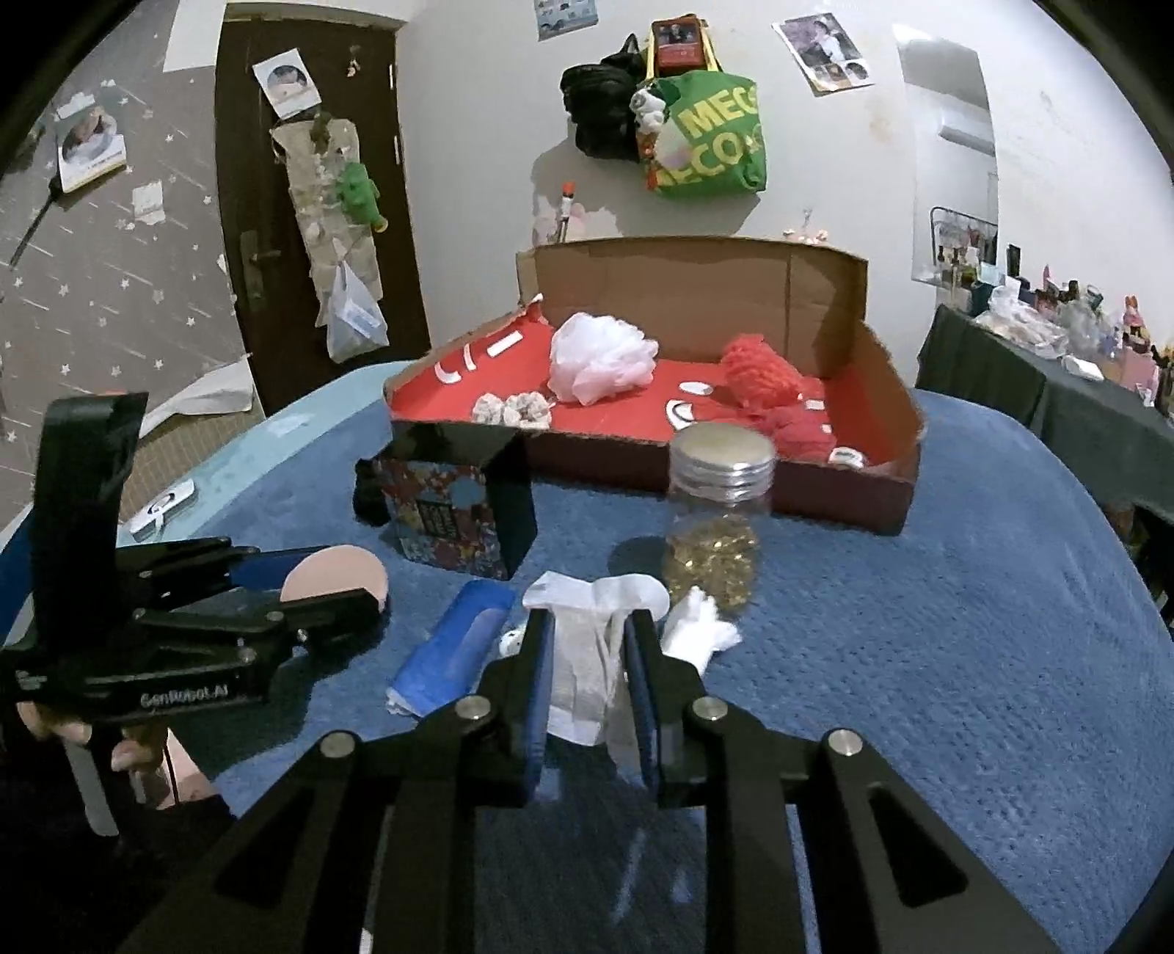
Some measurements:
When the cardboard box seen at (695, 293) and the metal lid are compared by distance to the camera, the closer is the metal lid.
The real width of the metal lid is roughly 4 centimeters.
